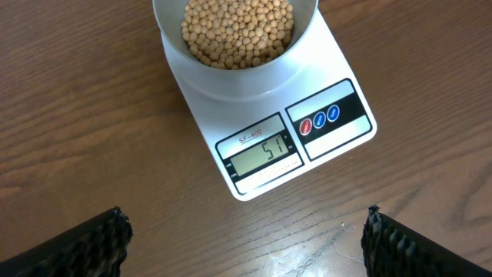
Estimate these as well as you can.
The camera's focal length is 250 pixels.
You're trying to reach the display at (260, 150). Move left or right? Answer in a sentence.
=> With the gripper as reference, the display at (260, 150) sits to the right.
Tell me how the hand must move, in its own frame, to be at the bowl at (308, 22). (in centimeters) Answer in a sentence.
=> To touch the bowl at (308, 22), the robot must shift its gripper 4.4 cm to the right, 6.9 cm up and 12.7 cm forward.
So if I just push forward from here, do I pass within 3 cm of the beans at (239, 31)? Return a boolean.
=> False
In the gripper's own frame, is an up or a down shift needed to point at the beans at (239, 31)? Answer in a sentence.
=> In the gripper's own frame, the vertical direction toward the beans at (239, 31) is up.
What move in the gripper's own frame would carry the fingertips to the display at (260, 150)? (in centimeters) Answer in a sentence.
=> In the end effector's own frame, reaching the display at (260, 150) takes a move of 1.1 cm to the right, 3.9 cm down and 13.3 cm forward.
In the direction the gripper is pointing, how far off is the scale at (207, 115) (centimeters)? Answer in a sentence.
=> The fingertips would draw level with the scale at (207, 115) after a forward move of 14.5 cm.
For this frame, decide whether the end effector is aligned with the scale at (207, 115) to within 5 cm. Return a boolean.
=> True
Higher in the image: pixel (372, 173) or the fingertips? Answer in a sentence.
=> In the image, pixel (372, 173) appears higher than the fingertips.
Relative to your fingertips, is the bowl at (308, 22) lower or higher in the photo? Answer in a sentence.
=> The bowl at (308, 22) is higher in the photo.
